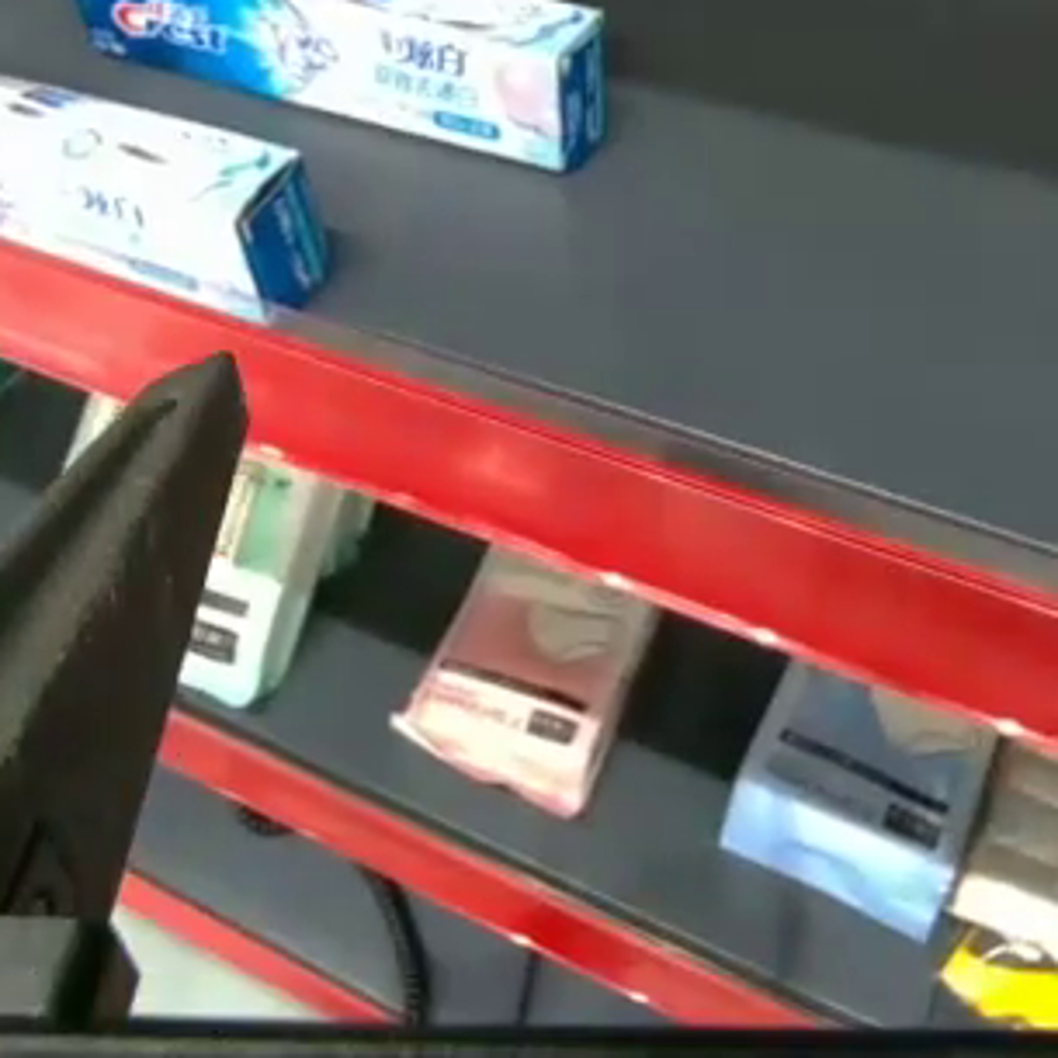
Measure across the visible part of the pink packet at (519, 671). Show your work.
Real size ≈ 10.9 cm
Endpoints: (447, 640), (618, 715)
Size in the image = √((618 − 447)² + (715 − 640)²) = 187 px
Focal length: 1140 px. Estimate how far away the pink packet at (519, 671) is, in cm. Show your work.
Depth = focal length × real size ÷ size in the image = 1140 × 10.9 ÷ 187 = 66.4 cm
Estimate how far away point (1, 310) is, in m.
0.354
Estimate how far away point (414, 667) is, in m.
0.692
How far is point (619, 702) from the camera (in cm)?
64.0
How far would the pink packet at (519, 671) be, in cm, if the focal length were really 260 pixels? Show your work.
Depth = focal length × real size ÷ size in the image = 260 × 10.9 ÷ 187 = 15.2 cm
